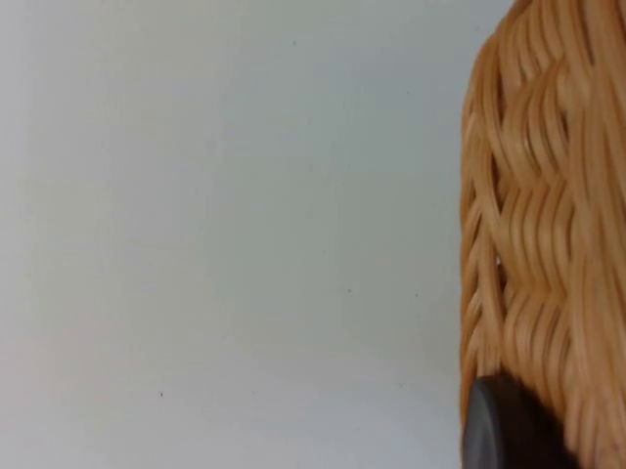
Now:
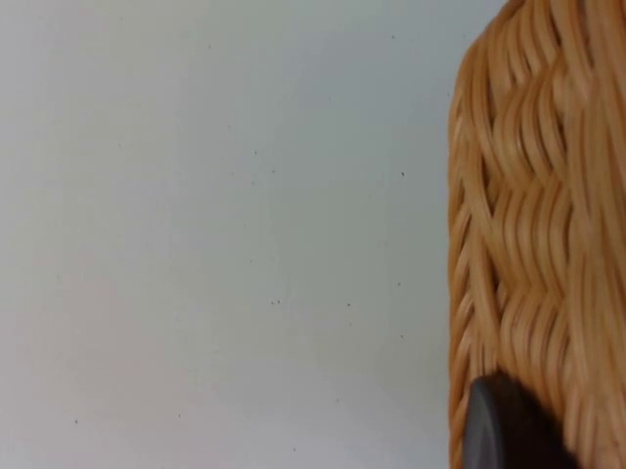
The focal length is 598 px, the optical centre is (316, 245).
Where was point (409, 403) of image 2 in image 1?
hidden
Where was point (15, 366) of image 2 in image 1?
[111, 343]
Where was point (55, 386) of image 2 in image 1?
[147, 362]
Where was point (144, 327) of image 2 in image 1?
[228, 310]
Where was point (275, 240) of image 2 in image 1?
[353, 230]
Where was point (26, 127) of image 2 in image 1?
[124, 117]
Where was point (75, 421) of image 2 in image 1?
[165, 395]
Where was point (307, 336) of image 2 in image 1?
[381, 324]
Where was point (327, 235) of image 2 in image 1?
[405, 226]
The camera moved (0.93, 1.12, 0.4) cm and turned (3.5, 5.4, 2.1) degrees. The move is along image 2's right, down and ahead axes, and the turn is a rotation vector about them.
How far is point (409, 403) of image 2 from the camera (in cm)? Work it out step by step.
Match in image 1: hidden, so can't triangulate
Depth: about 27.7 cm
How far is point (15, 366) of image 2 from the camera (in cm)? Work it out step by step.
Match in image 1: (111, 343)
Lens distortion: small
Without the rotation = (111, 343) rotated by (-3.5, -5.4, -2.1) degrees = (47, 394)
Parallax in x = 47 - 15 = 32 px
Pixels from centre = 47 - 316 = -269 px
Depth = (focal length * move right - pixels from centre * move ahead) / parallax = (598 * 0.93 - (-269) * 0.4) / 32 = (556.14 - (-107.6)) / 32 = 663.74 / 32 = 20.7 cm
